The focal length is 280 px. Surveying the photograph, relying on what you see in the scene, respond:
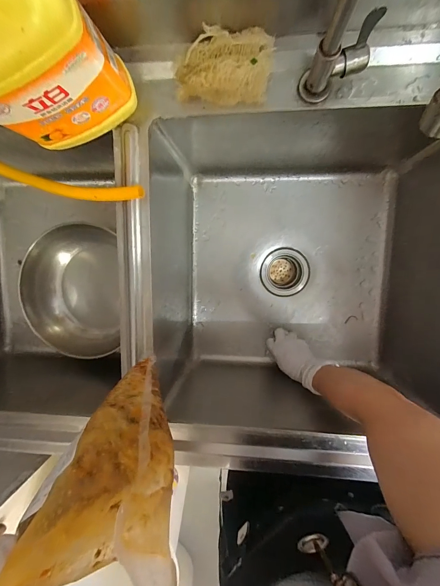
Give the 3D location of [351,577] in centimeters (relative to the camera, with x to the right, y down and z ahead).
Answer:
(8.7, 18.8, 18.8)

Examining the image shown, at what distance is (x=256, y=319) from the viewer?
0.701m

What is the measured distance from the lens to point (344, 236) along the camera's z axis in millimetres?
656

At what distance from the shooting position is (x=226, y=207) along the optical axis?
671 mm

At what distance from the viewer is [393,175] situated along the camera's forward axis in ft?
1.993

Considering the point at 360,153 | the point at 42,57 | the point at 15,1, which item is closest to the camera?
the point at 15,1

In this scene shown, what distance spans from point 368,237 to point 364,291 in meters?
0.123

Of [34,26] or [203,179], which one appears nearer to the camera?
[34,26]

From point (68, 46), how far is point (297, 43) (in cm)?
27.7

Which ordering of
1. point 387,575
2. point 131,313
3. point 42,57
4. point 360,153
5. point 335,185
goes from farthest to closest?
1. point 335,185
2. point 360,153
3. point 131,313
4. point 42,57
5. point 387,575

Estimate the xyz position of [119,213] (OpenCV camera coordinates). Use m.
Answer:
(-0.146, -0.116, 0.416)

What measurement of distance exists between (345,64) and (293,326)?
50.1 cm

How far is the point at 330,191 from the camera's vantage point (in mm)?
646

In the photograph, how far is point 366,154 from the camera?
0.562 meters

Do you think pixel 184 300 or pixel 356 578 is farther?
pixel 184 300

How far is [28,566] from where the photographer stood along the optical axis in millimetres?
158

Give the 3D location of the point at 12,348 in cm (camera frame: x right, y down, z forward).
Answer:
(-55.0, 14.7, 75.5)

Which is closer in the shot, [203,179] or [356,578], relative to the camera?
[356,578]

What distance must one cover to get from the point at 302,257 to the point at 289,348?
0.217 metres

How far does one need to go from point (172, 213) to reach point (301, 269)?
1.077ft

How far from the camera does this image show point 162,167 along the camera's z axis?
466mm

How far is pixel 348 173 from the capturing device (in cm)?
62.9

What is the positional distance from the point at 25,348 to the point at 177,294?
1.576 feet
